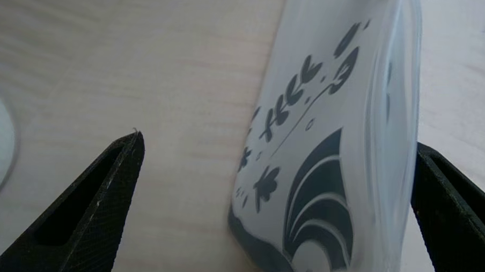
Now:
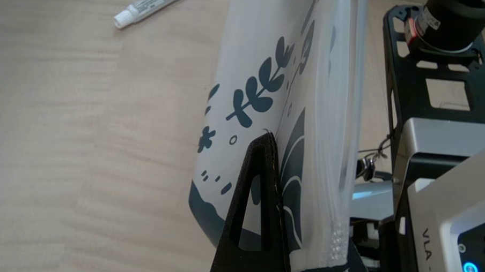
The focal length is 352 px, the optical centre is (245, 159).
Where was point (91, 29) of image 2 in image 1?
out of view
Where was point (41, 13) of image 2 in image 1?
out of view
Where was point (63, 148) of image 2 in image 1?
[285, 30]
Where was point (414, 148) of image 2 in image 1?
out of view
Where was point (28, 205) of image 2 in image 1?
[254, 74]
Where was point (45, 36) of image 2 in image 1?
out of view
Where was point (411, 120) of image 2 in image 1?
out of view
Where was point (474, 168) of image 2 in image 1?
out of view
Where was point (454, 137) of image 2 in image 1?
out of view
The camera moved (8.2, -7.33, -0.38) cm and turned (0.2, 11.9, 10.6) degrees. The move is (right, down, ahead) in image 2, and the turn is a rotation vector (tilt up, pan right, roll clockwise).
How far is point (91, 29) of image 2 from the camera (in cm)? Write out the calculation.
Same point in image 1: out of view, so can't triangulate
Depth by eye ~ 27.4 cm
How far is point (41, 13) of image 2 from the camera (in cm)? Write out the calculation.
Same point in image 1: out of view, so can't triangulate
Depth by eye ~ 27.5 cm
